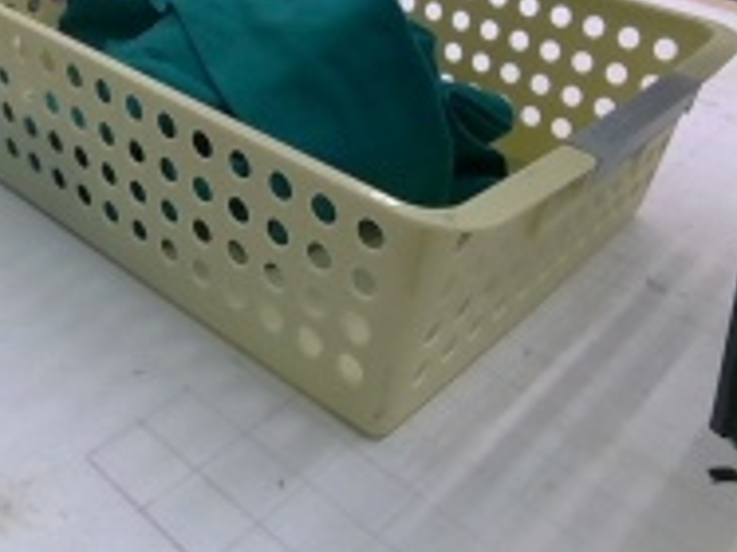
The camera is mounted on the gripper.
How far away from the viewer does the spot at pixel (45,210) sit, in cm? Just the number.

32.0

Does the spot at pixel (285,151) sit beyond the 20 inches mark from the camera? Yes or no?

no

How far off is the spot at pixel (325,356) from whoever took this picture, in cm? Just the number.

25.2

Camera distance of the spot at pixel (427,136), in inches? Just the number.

12.9

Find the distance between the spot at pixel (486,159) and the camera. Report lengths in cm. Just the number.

38.5

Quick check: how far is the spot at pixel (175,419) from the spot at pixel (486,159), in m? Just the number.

0.197

